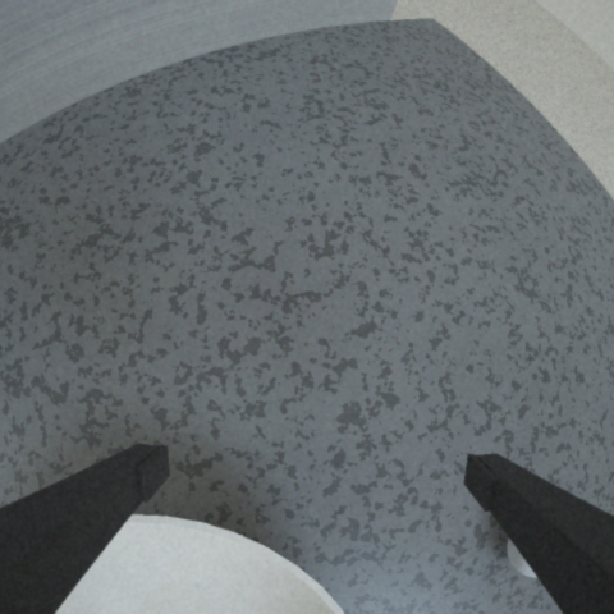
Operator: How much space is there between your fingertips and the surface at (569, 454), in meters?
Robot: Estimated at 0.197 m.
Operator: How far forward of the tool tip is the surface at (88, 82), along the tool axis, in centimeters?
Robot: Roughly 18.0 cm.
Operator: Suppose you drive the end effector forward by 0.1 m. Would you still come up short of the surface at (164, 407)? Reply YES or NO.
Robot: NO
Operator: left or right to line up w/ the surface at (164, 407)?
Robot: Going by the photo, left.
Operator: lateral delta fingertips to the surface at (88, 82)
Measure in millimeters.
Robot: Just about 231 mm to the left.
